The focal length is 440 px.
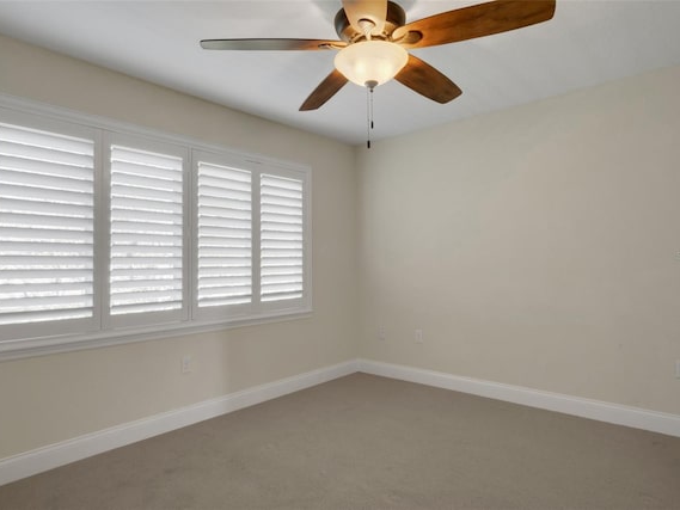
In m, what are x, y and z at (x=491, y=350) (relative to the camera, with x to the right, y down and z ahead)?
(1.32, 0.83, 3.85)

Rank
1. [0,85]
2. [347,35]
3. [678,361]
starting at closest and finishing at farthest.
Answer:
[347,35]
[0,85]
[678,361]

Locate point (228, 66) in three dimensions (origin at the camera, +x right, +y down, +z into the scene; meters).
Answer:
(-0.73, -1.23, 2.88)

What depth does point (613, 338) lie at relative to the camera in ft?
10.6

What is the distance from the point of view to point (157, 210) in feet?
10.2

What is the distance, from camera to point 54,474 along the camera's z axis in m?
2.52

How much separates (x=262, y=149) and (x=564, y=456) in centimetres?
320

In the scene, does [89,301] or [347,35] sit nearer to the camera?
[347,35]

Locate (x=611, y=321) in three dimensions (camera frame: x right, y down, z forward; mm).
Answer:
(1975, 487, 3238)

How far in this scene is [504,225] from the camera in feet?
12.4

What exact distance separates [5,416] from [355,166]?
12.0ft

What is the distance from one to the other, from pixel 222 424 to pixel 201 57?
255 cm

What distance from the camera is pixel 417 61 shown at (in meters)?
2.15

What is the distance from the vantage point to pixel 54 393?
2.62 metres

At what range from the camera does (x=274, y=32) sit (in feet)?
8.12

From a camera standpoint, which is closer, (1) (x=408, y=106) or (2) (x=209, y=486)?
(2) (x=209, y=486)

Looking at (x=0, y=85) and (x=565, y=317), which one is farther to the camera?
(x=565, y=317)

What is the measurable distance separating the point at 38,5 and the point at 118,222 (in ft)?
4.09

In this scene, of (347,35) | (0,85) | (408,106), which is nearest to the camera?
(347,35)

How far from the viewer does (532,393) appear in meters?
3.60

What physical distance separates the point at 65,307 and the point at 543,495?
2.87m

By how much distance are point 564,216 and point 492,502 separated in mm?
2196

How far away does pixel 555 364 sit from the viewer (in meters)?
3.50
